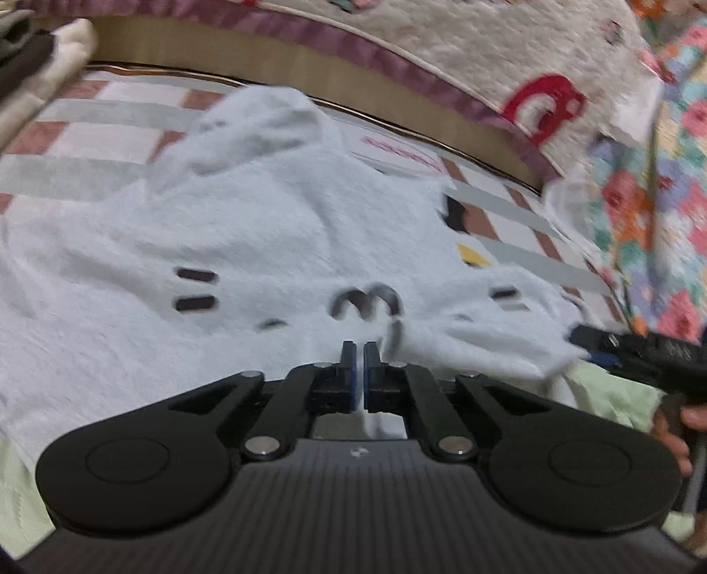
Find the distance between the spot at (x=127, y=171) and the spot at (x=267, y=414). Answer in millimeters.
316
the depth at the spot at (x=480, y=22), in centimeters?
41.0
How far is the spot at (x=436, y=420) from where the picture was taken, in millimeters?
70
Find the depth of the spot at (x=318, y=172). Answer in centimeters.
28.0
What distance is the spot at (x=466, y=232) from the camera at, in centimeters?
45.3
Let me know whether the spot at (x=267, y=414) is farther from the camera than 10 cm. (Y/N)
N
